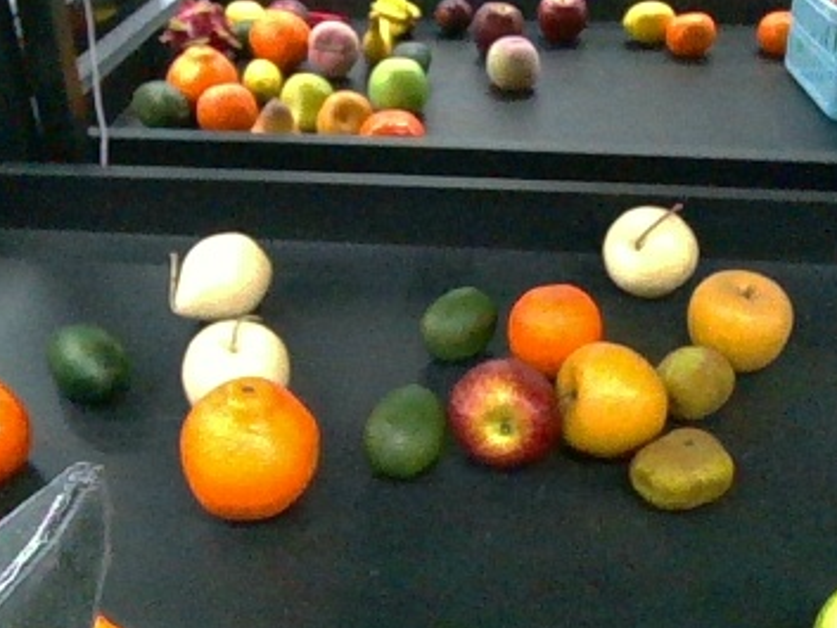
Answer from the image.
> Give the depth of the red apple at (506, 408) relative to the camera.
That's 685 mm.
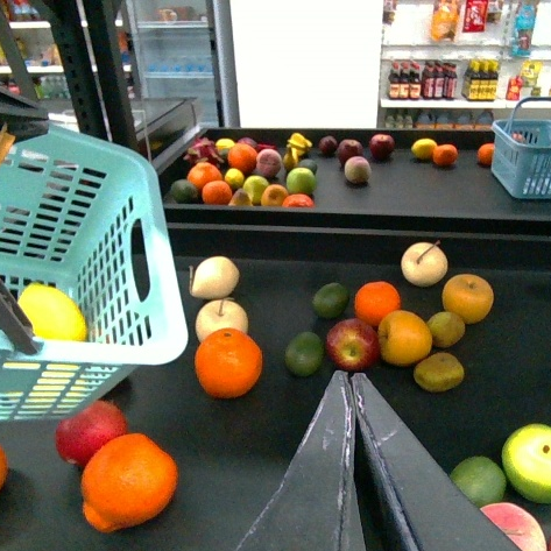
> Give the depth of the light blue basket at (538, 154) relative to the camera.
That's 1183 mm.
